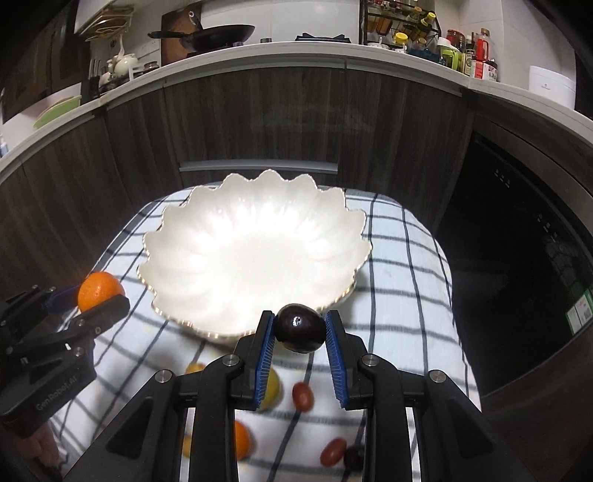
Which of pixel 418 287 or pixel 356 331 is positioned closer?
pixel 356 331

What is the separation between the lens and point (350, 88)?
0.497 meters

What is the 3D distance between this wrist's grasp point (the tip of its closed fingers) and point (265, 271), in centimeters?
17.3

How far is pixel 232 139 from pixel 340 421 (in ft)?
2.505

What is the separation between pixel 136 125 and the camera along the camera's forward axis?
60.7 centimetres

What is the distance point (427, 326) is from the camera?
0.749ft

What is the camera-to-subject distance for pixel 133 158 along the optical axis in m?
0.713

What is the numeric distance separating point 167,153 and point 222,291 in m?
0.731

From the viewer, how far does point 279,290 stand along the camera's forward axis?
0.272 metres

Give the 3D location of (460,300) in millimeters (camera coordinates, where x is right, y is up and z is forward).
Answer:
(487, -136, 560)

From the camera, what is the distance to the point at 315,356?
217mm

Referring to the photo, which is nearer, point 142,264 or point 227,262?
point 142,264

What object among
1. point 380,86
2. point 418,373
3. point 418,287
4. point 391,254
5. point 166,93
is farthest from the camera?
point 166,93

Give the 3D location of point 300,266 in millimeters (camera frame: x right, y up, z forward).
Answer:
(2, -14, 302)

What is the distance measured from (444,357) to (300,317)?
0.199 metres

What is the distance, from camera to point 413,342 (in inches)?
8.53

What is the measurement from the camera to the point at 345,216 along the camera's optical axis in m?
0.304

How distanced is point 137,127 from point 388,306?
3.243ft

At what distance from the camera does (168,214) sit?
0.293 metres

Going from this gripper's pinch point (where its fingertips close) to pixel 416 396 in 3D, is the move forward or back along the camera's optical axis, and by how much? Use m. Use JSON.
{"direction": "back", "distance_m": 0.071}

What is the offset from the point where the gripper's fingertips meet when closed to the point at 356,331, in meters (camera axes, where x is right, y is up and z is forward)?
(0.061, -0.046, 0.107)

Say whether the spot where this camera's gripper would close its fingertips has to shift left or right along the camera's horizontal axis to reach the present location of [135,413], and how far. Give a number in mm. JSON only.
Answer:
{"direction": "left", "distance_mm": 48}

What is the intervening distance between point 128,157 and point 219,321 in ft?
3.089

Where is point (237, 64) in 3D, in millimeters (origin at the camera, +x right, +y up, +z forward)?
(-181, 552, 470)

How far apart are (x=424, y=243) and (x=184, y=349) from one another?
0.375 metres

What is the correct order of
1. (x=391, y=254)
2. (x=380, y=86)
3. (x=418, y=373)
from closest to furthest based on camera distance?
1. (x=418, y=373)
2. (x=391, y=254)
3. (x=380, y=86)
